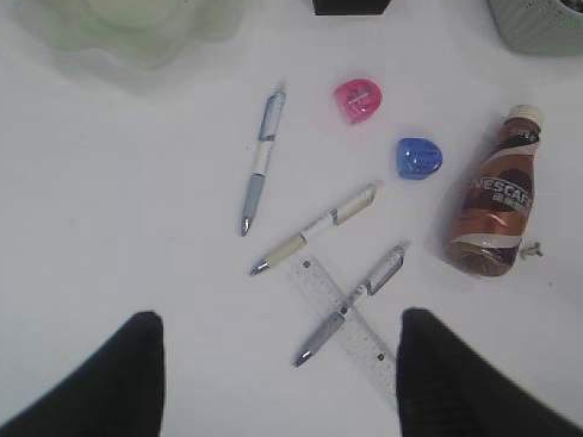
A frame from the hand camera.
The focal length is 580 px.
- point x=327, y=374 z-depth: 48.4 centimetres.
- more distant of point x=477, y=422 / point x=76, y=243: Point x=76, y=243.
- point x=521, y=303 camera distance: 54.1 centimetres.
- camera-to-point x=529, y=205 distance: 50.9 centimetres.
- camera range to point x=546, y=193: 57.5 centimetres.
